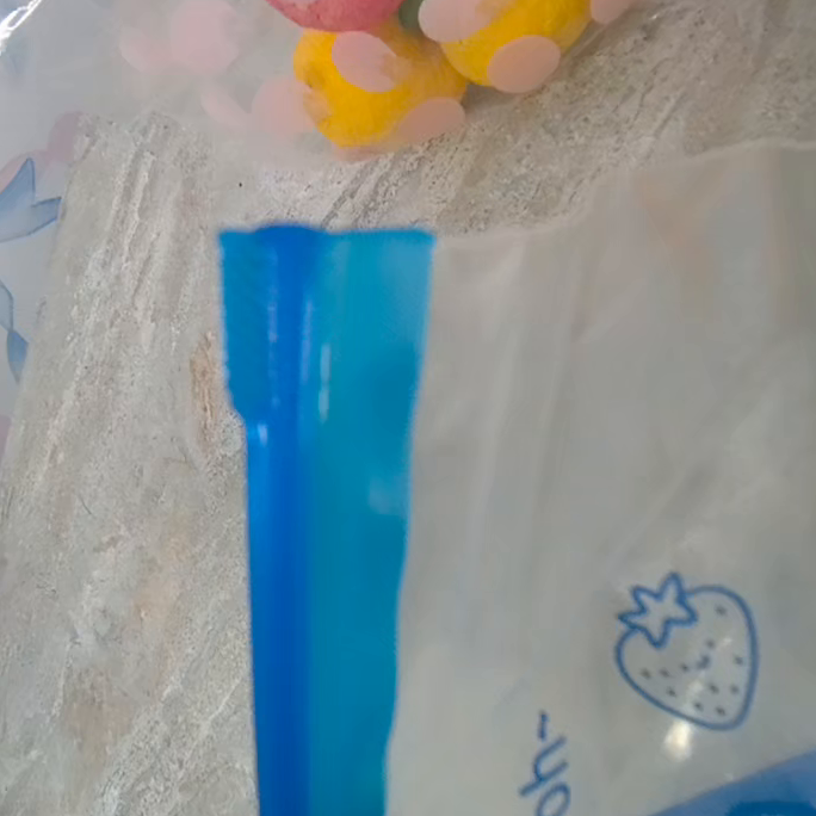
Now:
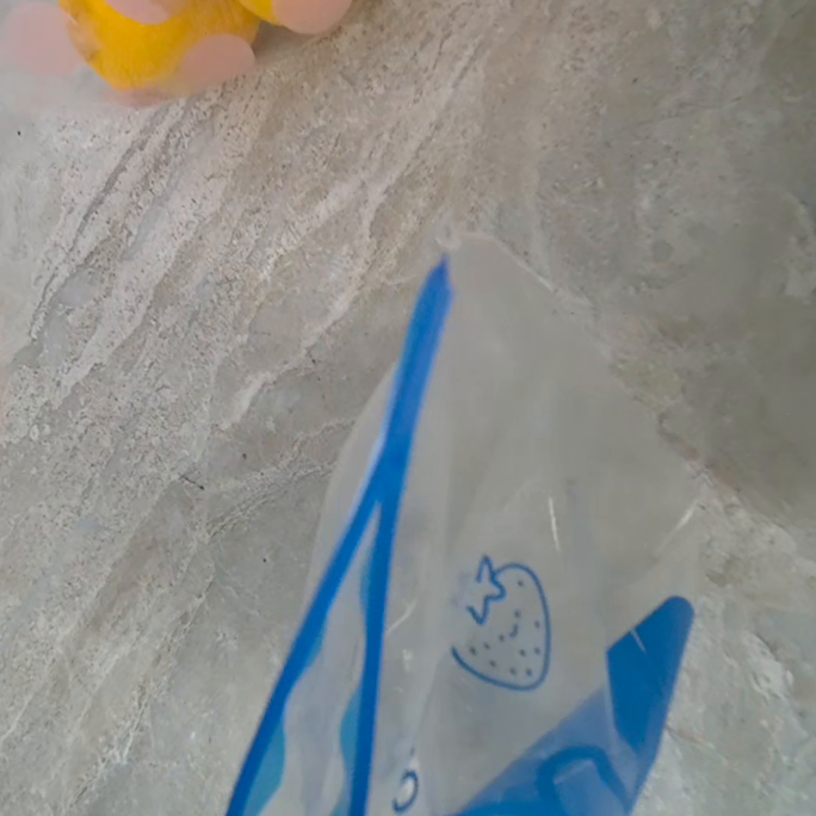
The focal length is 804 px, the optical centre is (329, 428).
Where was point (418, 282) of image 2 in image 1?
[615, 315]
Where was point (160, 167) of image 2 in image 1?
[369, 213]
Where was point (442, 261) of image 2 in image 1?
[639, 297]
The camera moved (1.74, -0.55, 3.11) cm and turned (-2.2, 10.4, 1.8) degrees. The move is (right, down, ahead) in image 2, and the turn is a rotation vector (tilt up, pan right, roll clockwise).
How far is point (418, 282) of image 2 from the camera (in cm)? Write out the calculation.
In image 1: (615, 315)
Lens distortion: small, but non-square pixels can throw off triangulation
Depth ≈ 25.1 cm
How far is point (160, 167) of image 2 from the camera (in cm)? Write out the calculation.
In image 1: (369, 213)
Lens distortion: small, but non-square pixels can throw off triangulation
Depth ≈ 31.4 cm
